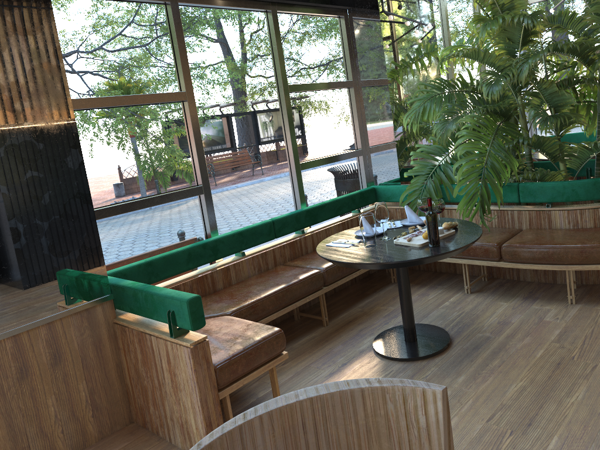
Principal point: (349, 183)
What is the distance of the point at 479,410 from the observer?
2.70 m

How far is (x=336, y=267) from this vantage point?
4.07m

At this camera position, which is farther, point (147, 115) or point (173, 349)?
point (147, 115)

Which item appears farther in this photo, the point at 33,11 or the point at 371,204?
the point at 371,204

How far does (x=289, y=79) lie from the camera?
15.3 feet

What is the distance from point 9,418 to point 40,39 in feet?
6.29

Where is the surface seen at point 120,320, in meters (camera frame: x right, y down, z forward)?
(-1.29, 0.77, 2.94)

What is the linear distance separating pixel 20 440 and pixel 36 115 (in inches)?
64.8

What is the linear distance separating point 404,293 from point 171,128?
2.03m

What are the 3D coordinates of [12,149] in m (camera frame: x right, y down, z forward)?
(-1.69, -0.17, 2.61)

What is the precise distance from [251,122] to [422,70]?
213 cm

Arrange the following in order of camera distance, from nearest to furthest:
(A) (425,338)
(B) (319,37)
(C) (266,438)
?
(C) (266,438) < (A) (425,338) < (B) (319,37)

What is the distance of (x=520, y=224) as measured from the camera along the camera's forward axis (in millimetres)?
4357

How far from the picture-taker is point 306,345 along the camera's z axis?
3.75 metres

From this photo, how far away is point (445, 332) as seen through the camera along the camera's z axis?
3601 mm

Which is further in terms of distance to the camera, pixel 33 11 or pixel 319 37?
pixel 319 37

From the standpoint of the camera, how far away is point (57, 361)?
9.01 ft

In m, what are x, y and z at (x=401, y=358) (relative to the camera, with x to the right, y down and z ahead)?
(0.33, 1.12, 3.32)

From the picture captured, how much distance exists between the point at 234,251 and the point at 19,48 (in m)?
1.93

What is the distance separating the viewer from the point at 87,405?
2859 millimetres

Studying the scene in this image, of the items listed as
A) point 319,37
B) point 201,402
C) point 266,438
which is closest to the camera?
point 266,438

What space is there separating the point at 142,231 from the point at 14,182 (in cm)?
105

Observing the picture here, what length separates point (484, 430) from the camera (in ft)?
8.29
